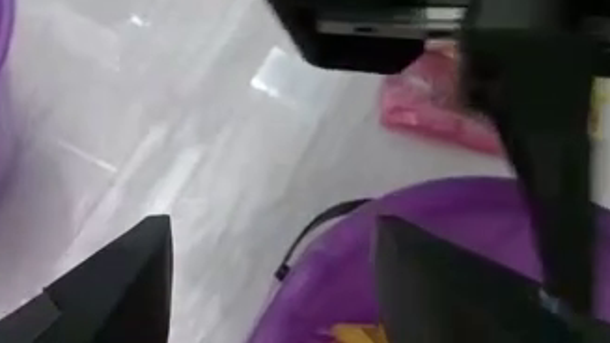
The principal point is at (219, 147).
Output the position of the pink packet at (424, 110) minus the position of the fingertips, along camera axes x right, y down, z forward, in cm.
10.8, -4.0, 23.7
